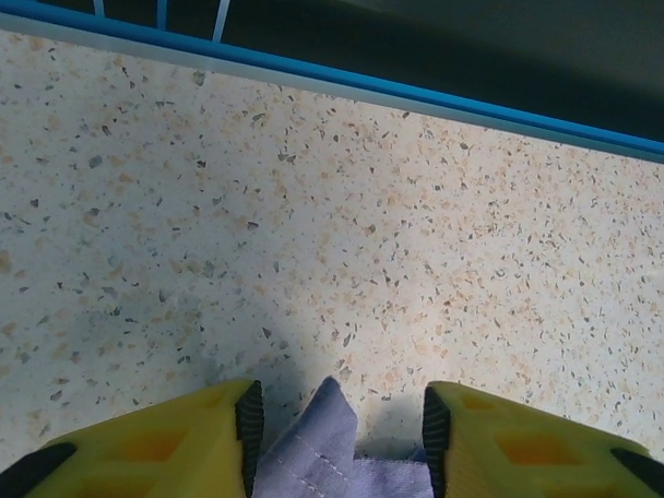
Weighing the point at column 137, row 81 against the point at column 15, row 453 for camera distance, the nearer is the point at column 15, row 453.
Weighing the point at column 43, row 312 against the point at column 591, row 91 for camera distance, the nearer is the point at column 43, row 312.
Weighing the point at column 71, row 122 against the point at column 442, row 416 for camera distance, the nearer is the point at column 442, row 416.
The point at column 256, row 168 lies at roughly 13.6 centimeters from the camera.
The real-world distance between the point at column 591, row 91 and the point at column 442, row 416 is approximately 18.5 centimeters.
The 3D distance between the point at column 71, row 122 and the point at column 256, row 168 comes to 5.2 centimeters.
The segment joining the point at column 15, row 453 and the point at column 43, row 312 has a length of 3.3 centimeters.
